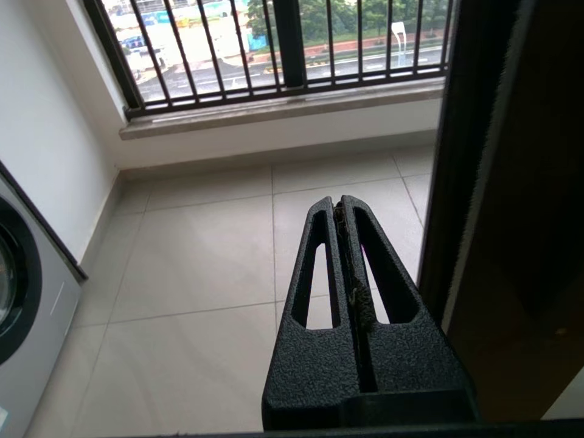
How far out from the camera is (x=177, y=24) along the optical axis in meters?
1.601

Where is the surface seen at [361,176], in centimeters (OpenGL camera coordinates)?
(30.6, 19.0, -175.5)

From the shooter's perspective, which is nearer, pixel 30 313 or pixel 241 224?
pixel 30 313

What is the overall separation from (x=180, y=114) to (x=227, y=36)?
400 millimetres

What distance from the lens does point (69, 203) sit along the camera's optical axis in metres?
1.498

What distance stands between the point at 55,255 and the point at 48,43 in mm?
814

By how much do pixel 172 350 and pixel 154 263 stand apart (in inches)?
15.64

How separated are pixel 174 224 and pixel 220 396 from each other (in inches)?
30.72

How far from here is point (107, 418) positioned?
3.770ft

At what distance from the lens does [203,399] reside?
1.152 m

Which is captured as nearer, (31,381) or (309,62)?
(31,381)

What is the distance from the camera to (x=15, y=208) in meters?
1.131

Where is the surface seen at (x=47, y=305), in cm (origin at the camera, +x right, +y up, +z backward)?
(-76.7, -27.0, -125.0)

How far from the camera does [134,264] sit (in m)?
1.555

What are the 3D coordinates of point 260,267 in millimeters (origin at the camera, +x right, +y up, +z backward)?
(-121, -180, -1468)

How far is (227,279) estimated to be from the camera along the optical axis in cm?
144.9

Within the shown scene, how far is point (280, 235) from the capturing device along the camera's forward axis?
5.148 ft

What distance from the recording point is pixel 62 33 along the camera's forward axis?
4.950ft

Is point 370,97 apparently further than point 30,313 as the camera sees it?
Yes

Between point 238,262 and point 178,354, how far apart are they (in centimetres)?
39.2

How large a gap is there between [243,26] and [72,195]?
0.953 m
